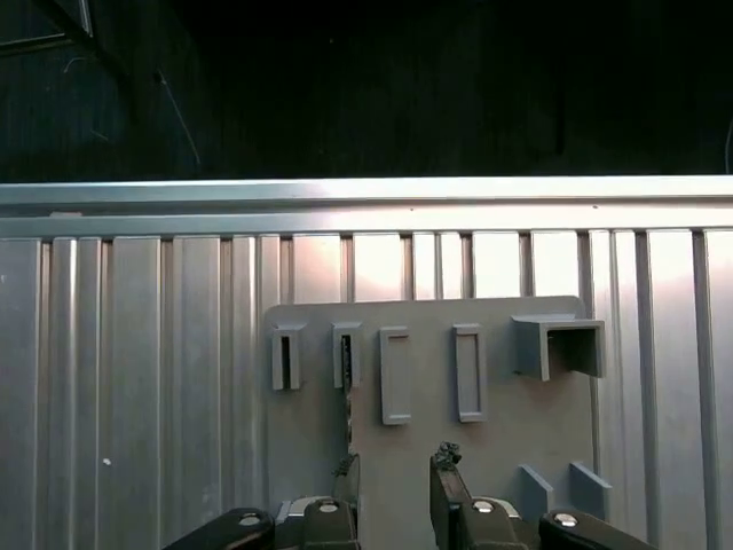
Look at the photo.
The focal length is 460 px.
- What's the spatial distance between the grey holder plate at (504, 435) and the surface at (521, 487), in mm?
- about 34 mm
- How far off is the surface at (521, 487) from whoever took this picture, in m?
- about 0.287 m
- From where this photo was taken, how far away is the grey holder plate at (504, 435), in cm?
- about 29.0 cm
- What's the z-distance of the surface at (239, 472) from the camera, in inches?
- about 11.5 in
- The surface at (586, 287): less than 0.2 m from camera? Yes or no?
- no
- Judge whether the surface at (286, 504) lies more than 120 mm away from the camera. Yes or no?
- yes
